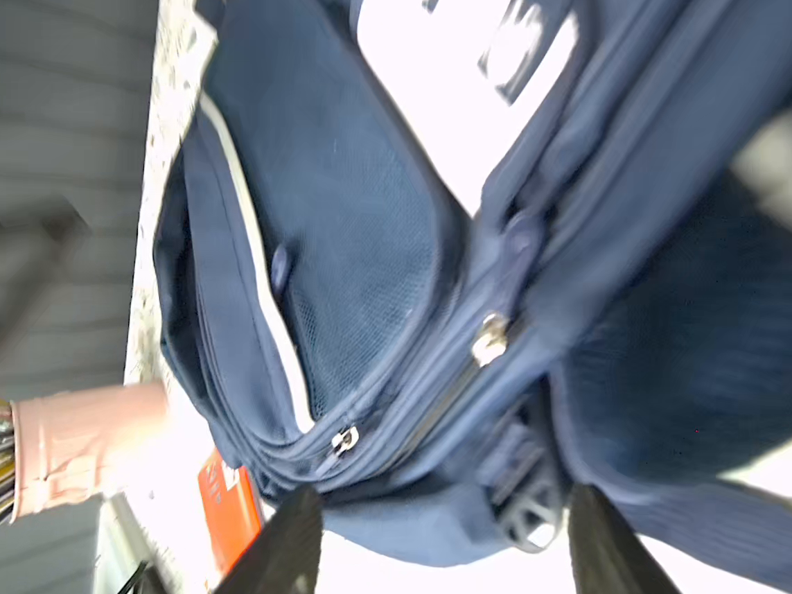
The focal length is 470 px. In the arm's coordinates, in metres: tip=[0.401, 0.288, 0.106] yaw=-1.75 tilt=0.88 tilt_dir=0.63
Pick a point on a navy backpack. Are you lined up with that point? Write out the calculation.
Navy backpack: at (493, 287)
Going straight down, the gripper lands at: (458, 515)
Error right in the picture ≈ -0.017 m, ignoring height (the point only appears right of the landing spot because of the viewpoint)
Error up in the picture ≈ 0.045 m
Picture right, in the arm's axes = (cos(yaw), sin(yaw)) = (cos(-1.75), sin(-1.75)) = (-0.178, -0.984)
Picture up, in the arm's axes = (-sin(yaw), cos(yaw)) = (0.984, -0.178)
Move = error right * picture right + error up * picture up = -0.017 * (-0.178, -0.984) + 0.045 * (0.984, -0.178) = (0.047, 0.009) m
Target = tip + move = (0.401, 0.288) + (0.047, 0.009) = (0.448, 0.297) m
Distance to move = sqrt(0.047^2 + 0.009^2) = 0.048 m
Lined up (within 0.02 m)? 0.048 >= 0.02, so no
